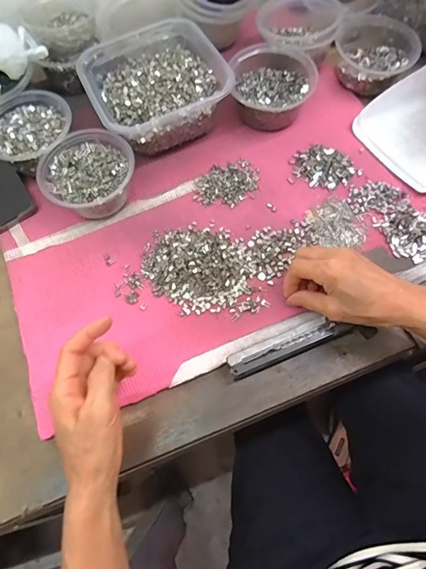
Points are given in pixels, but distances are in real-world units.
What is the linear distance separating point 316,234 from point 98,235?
269 millimetres

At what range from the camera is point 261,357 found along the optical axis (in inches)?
15.86

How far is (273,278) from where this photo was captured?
0.453 meters

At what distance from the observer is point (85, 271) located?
1.559ft

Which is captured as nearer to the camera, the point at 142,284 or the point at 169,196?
the point at 142,284

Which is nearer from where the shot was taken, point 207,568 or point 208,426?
point 208,426

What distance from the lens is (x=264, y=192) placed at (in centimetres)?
50.5

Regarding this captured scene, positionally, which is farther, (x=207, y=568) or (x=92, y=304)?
(x=207, y=568)

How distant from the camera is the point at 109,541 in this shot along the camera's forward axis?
1.034ft

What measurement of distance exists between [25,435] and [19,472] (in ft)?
0.115

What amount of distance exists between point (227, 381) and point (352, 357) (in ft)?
0.449

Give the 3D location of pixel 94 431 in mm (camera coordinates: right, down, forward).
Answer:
(-94, 117, 312)

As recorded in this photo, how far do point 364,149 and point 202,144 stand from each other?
0.218 m

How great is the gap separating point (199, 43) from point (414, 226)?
0.366 metres

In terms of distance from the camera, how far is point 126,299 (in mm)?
455

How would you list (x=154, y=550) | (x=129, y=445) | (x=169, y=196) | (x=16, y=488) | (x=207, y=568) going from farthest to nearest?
(x=207, y=568)
(x=154, y=550)
(x=169, y=196)
(x=129, y=445)
(x=16, y=488)

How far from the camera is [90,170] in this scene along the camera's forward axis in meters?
0.472

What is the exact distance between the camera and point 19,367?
1.469 ft

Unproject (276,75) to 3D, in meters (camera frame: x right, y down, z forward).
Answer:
(0.088, -0.292, 0.550)

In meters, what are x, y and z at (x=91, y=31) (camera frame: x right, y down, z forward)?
(-0.171, -0.357, 0.553)

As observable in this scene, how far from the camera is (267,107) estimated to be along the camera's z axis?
50.5cm

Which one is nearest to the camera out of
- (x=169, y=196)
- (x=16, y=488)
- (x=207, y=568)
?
(x=16, y=488)

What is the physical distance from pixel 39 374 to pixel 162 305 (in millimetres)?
151
